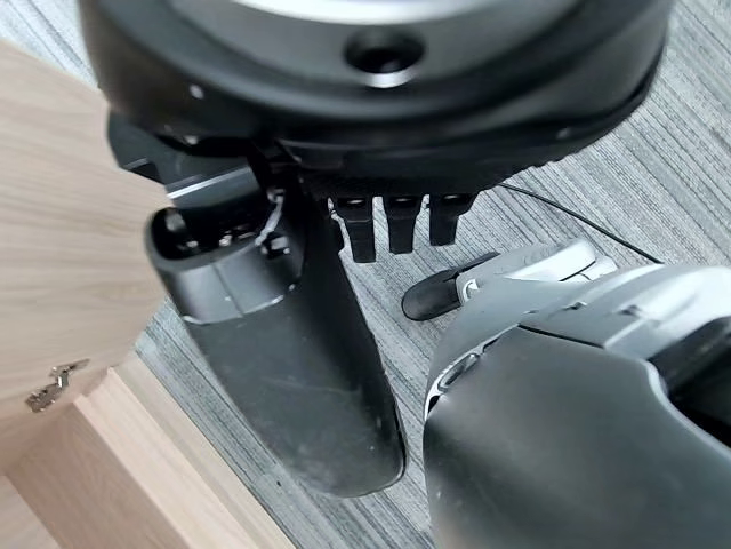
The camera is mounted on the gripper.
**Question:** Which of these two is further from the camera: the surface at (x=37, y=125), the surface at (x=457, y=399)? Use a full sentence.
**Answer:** Depth comparison of the surface at (x=37, y=125) and the surface at (x=457, y=399): the farther is the surface at (x=37, y=125).

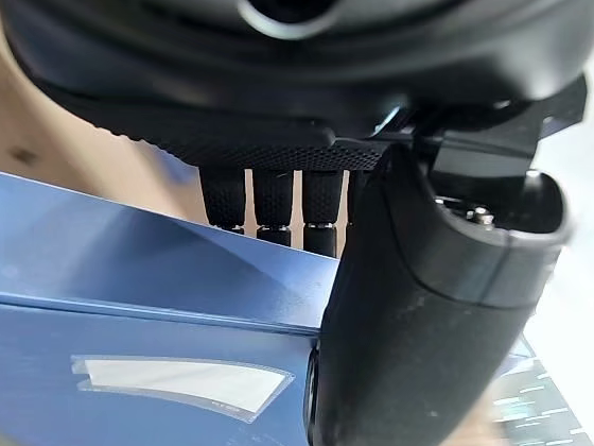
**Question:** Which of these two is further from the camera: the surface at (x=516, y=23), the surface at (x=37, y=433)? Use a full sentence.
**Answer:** Depth comparison of the surface at (x=516, y=23) and the surface at (x=37, y=433): the farther is the surface at (x=37, y=433).

